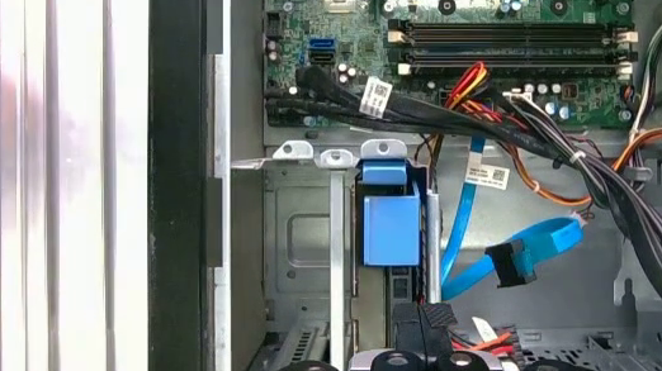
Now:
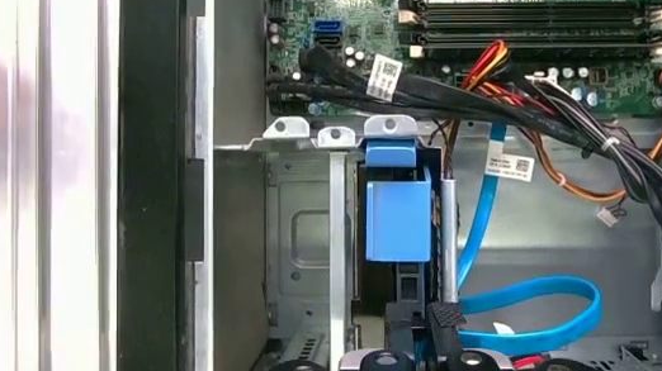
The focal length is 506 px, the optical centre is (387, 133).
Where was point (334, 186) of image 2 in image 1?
[333, 199]
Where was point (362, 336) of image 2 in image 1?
[359, 330]
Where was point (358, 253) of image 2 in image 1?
[355, 257]
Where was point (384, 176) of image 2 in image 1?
[379, 191]
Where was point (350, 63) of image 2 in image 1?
[343, 79]
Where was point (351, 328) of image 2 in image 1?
[349, 323]
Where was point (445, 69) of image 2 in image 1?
[430, 84]
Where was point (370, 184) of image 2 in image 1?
[367, 198]
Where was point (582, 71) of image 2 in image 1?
[555, 87]
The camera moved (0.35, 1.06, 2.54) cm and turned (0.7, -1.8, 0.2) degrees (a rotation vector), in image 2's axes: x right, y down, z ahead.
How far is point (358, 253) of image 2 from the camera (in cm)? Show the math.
Match in image 1: (355, 257)
Lens distortion: small
Corrected for the turn = (355, 257) rotated by (-0.7, 1.8, -0.2) degrees = (371, 263)
Shift in x = 371 - 358 = 13 px
Pixels from centre = 371 - 387 = -16 px
Depth = (focal length × move right - pixels from centre × move ahead) / shift = (506 × 0.35 - (-16) × 2.54) / 13 = (177.1 - (-40.64)) / 13 = 217.74 / 13 = 16.7 cm
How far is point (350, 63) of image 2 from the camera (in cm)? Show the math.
Match in image 1: (343, 79)
Lens distortion: small
Corrected for the turn = (343, 79) rotated by (-0.7, 1.8, -0.2) degrees = (359, 85)
Shift in y = 85 - 63 = 22 px
Pixels from centre = 85 - 133 = -48 px
Depth = (focal length × move down - pixels from centre × move ahead) / shift = (506 × 1.06 - (-48) × 2.54) / 22 = (536.36 - (-121.92)) / 22 = 658.28 / 22 = 29.9 cm
